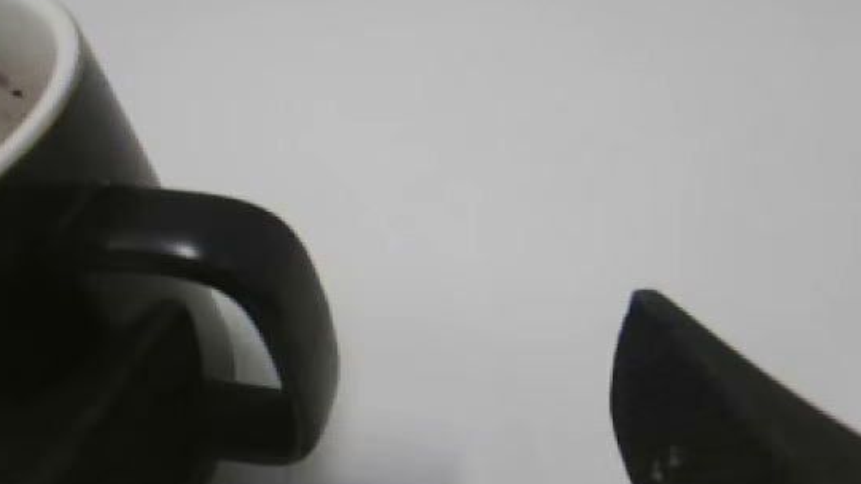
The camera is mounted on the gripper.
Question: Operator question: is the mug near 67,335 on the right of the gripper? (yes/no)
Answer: no

